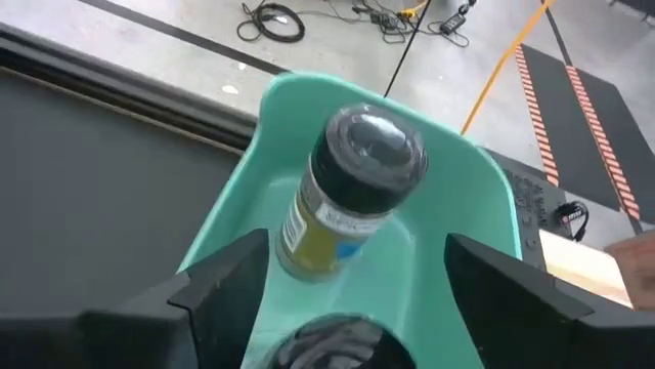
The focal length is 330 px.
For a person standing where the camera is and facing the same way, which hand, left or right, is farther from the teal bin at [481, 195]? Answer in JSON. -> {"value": "left"}
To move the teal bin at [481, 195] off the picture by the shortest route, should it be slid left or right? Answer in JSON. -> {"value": "right"}
